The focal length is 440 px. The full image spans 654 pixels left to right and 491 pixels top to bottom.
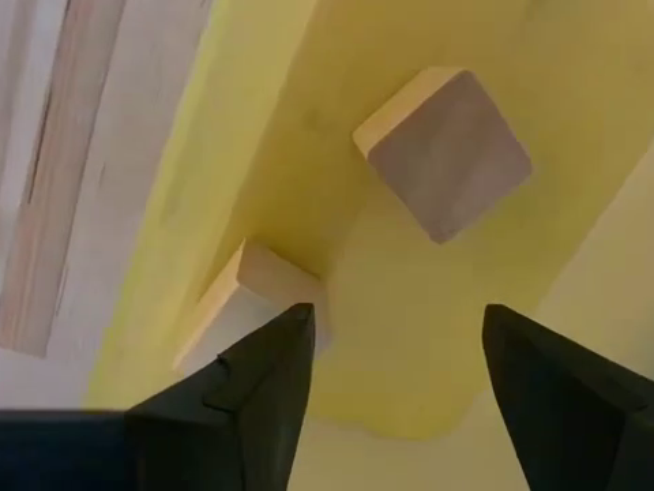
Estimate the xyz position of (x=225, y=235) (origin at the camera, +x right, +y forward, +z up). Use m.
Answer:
(-0.030, 0.134, 0.003)

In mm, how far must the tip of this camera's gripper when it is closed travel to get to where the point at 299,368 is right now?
33

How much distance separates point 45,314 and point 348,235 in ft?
0.314

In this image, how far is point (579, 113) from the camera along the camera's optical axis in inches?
4.88

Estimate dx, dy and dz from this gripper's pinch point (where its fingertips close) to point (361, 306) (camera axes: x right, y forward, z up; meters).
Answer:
(-0.008, 0.037, 0.000)

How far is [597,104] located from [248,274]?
112 millimetres

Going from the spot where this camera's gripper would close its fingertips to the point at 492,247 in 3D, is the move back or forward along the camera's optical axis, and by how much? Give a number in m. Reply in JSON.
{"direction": "forward", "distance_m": 0.031}

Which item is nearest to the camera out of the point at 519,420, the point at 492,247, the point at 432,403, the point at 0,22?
the point at 519,420

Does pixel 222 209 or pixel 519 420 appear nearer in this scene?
pixel 519 420

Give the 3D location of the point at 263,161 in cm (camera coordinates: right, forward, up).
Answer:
(-1.7, 12.6, 2.3)

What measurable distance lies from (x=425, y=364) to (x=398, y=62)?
0.332 ft

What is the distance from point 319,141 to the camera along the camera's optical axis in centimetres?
12.4

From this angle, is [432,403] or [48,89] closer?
[48,89]

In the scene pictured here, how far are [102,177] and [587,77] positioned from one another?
0.139 metres

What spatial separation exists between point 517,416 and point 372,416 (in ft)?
0.285

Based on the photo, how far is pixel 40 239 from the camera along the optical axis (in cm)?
13.2

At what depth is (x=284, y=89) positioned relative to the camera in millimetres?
119

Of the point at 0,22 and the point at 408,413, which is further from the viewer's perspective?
the point at 408,413

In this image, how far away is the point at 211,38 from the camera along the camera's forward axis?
0.374 feet

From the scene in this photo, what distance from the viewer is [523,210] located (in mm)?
135

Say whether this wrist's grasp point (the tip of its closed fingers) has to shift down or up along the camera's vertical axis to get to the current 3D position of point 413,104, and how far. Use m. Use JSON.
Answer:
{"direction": "up", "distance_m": 0.051}

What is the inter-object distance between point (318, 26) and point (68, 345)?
0.403ft

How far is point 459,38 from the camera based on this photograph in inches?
4.54

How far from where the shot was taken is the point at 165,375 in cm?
15.3

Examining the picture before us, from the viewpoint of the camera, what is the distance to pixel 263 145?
0.408 ft

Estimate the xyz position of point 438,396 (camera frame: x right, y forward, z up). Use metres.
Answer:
(0.042, 0.162, -0.057)

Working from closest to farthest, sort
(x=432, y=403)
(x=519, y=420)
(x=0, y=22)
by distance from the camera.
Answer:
(x=519, y=420)
(x=0, y=22)
(x=432, y=403)
